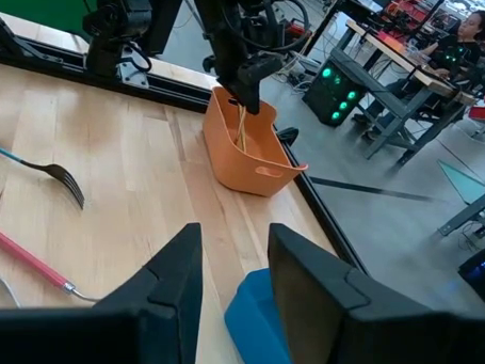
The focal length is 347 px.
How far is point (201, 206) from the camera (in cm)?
50.1
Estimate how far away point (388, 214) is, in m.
2.688
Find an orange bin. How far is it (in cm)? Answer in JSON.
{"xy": [251, 165], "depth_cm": 51.1}
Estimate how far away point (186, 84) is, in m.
0.716
